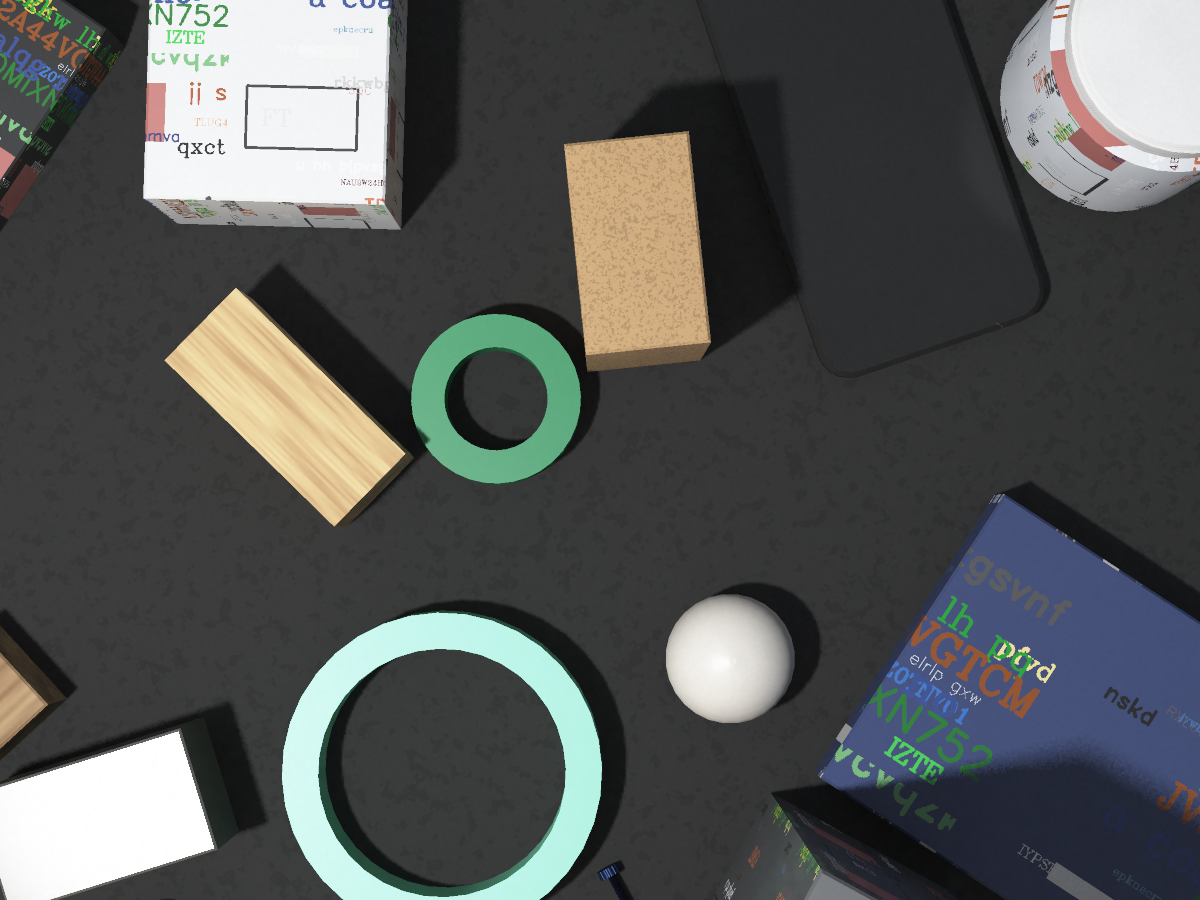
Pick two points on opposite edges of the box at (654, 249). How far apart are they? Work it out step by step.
Real size ~ 3.6 cm
Endpoints: (575, 258), (700, 245)
Apparent size = sqrt((700 - 575)**2 + (258 - 245)**2) = 126 px
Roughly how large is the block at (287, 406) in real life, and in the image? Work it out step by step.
Real size ~ 7.4 cm
Endpoints: (202, 323), (377, 494)
Apparent size = sqrt((377 - 202)**2 + (494 - 323)**2) = 245 px
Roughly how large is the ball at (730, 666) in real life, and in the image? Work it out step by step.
Real size ~ 3.9 cm
Endpoints: (730, 594), (730, 722)
Apparent size = 722 - 594 = 128 px
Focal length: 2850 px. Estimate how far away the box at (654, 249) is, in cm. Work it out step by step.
Depth = focal length * real size / apparent size = 2850 * 3.6 / 126 = 81.4 cm
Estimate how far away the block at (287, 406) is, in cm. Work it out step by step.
Depth = focal length * real size / apparent size = 2850 * 7.4 / 245 = 86.1 cm
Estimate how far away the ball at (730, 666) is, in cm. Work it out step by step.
Depth = focal length * real size / apparent size = 2850 * 3.9 / 128 = 86.8 cm
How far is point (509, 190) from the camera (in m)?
0.905
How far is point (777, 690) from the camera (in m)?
0.869
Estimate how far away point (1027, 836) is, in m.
0.875
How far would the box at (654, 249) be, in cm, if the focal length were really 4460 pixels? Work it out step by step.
Depth = focal length * real size / apparent size = 4460 * 3.6 / 126 = 127.4 cm
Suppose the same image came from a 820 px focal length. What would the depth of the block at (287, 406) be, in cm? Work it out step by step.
Depth = focal length * real size / apparent size = 820 * 7.4 / 245 = 24.8 cm
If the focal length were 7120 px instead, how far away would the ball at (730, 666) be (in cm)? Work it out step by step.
Depth = focal length * real size / apparent size = 7120 * 3.9 / 128 = 216.9 cm
